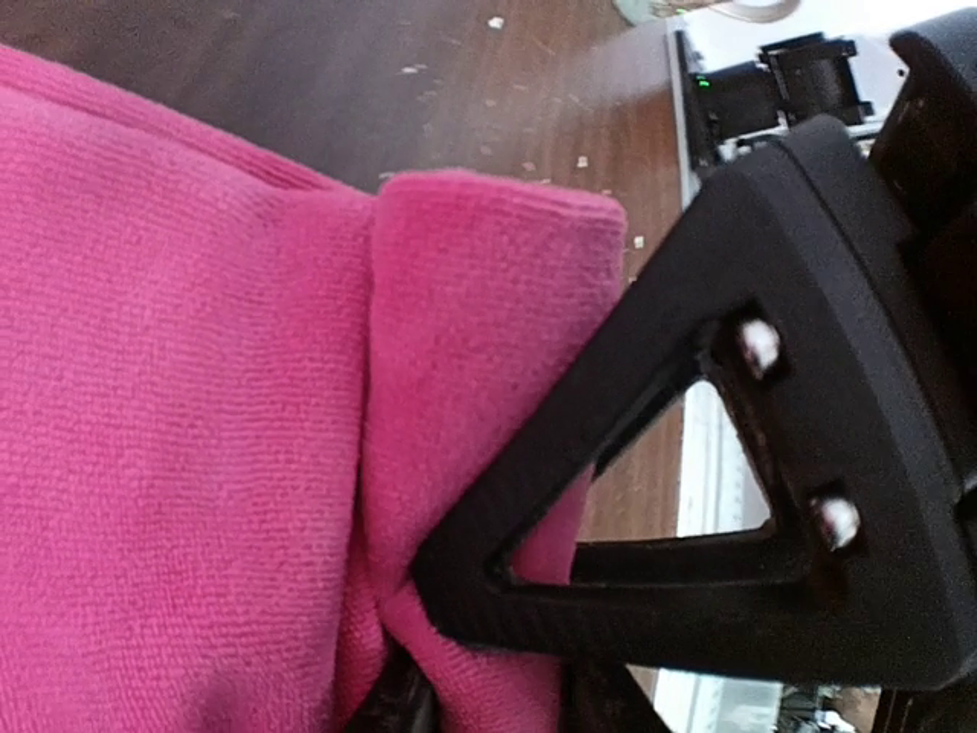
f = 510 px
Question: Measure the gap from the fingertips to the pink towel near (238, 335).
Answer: 3.0in from the fingertips.

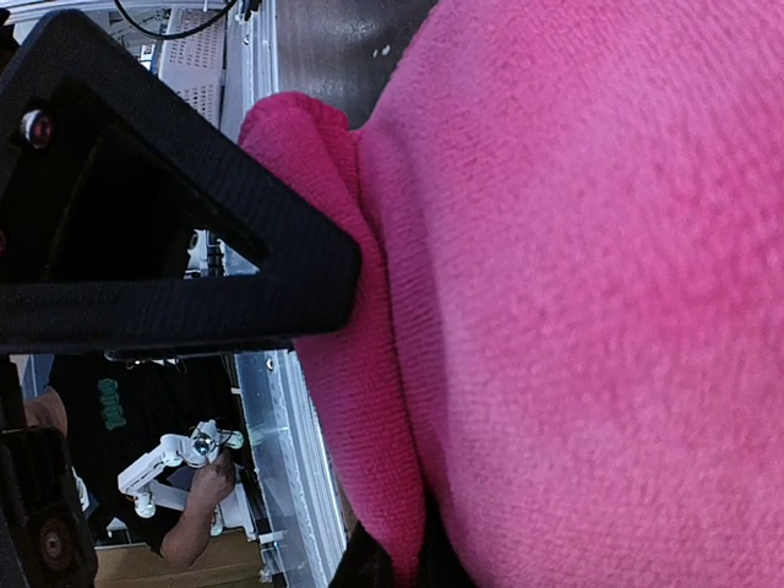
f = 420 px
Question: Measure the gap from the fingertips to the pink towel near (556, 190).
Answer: 3.2in from the fingertips.

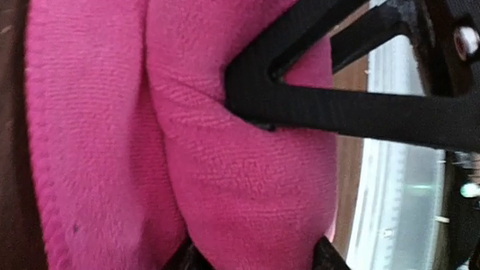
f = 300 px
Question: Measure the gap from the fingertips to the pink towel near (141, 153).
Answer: 2.0in from the fingertips.

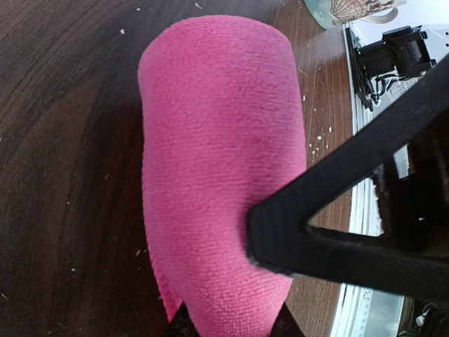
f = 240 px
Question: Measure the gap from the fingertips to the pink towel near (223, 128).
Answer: 2.8in from the fingertips.

